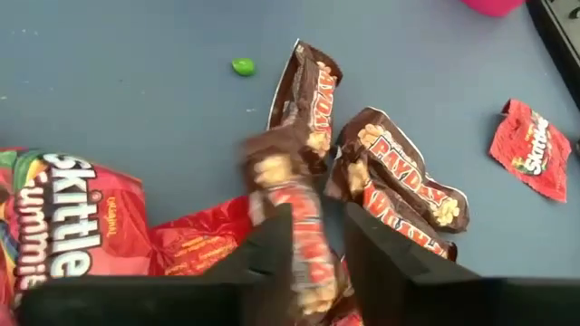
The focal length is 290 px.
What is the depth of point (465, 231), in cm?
18.1
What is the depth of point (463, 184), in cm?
21.6
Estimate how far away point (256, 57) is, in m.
0.206
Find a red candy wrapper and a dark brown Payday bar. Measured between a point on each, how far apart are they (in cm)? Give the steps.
Red candy wrapper: pixel (530, 149), depth ~ 24.7 cm
Dark brown Payday bar: pixel (303, 100), depth ~ 17.3 cm
Offset in the image plane ~ 19.8 cm
Depth offset = 24.7 - 17.3 = 7.4 cm
Total distance = sqrt(offset in the image plane**2 + depth offset**2) = sqrt(19.8**2 + 7.4**2) = 21.1 cm
